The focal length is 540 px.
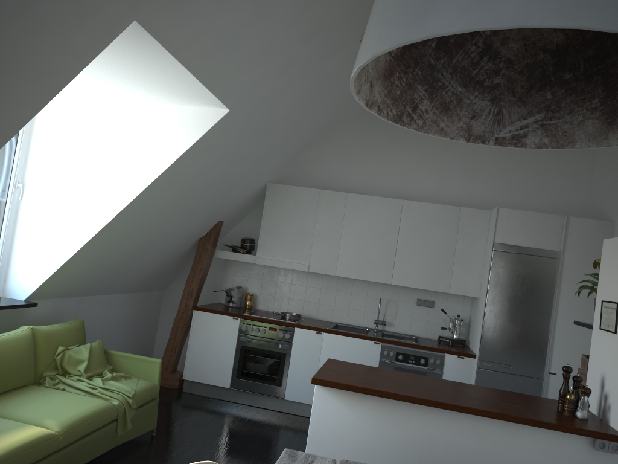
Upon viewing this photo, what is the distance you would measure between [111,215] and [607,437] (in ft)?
11.5

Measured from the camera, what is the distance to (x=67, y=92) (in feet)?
13.5

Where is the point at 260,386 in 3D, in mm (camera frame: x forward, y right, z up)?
(5497, -499, -1584)

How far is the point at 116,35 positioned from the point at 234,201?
320 cm

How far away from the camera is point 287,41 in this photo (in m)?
3.72

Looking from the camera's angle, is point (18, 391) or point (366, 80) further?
point (18, 391)

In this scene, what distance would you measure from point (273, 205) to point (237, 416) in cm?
223

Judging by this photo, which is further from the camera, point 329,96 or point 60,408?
point 329,96

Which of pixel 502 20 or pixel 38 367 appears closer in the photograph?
pixel 502 20

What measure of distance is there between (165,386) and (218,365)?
0.70 metres

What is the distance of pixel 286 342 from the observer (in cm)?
549

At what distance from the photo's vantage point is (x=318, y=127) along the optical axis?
5642 mm

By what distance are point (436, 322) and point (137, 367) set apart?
3242 mm

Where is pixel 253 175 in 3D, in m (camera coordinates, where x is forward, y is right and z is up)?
(5.43, -0.57, 0.57)

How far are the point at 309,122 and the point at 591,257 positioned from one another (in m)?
2.99

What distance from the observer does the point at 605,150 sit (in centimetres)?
557

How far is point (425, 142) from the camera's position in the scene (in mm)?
6139

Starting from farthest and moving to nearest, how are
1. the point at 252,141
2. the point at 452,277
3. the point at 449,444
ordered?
the point at 452,277
the point at 252,141
the point at 449,444

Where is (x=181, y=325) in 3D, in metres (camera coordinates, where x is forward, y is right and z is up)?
(5.82, -1.39, -1.02)

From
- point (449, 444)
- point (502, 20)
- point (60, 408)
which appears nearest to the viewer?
point (502, 20)

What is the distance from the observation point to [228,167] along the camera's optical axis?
4.81m

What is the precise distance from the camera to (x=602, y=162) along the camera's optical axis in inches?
222

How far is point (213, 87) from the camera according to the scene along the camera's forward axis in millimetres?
3532
